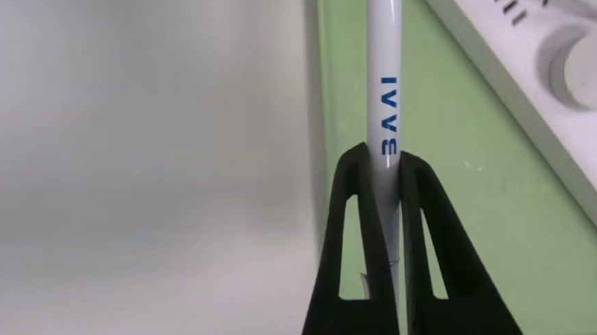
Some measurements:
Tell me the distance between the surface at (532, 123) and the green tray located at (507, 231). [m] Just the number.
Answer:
0.06
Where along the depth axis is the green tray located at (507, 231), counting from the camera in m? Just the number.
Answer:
0.21
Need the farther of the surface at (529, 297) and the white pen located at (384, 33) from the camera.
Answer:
surface at (529, 297)
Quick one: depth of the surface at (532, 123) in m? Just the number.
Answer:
0.19
